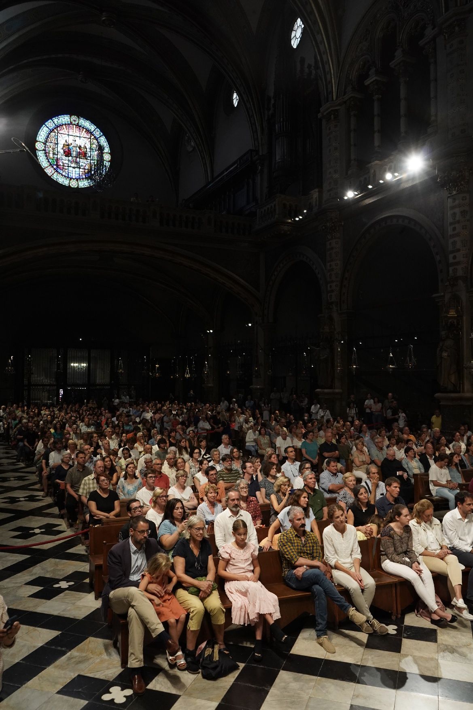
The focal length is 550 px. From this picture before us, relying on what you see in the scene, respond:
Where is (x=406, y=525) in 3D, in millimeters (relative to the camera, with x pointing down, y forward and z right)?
(1742, 5660, 1736)

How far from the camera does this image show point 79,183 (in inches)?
1109

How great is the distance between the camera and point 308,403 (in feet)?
65.2

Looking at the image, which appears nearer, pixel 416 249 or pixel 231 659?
pixel 231 659

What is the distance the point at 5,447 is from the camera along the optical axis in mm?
18312

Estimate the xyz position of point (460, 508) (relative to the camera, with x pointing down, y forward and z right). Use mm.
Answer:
(1641, 5938, 2402)

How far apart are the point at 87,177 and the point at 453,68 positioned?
20.0 meters

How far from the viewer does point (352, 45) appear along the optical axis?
677 inches

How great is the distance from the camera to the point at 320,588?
499cm

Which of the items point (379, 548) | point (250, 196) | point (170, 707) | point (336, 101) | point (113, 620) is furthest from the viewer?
point (250, 196)

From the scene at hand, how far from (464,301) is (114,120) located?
75.3 feet

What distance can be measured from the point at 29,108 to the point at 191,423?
19.8 meters

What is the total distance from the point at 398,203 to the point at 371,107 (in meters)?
4.62

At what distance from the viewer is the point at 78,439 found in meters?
12.5

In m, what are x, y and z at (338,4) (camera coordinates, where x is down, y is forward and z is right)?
(-11.01, 17.42, 3.21)

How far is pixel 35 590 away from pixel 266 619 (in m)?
2.72

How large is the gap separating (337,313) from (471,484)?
1048 centimetres

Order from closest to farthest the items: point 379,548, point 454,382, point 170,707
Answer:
1. point 170,707
2. point 379,548
3. point 454,382

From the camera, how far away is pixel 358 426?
43.3ft

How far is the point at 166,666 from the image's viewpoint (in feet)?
14.7

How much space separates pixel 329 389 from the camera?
17.7 m

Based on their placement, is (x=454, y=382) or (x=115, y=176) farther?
(x=115, y=176)

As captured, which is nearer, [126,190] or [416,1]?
[416,1]
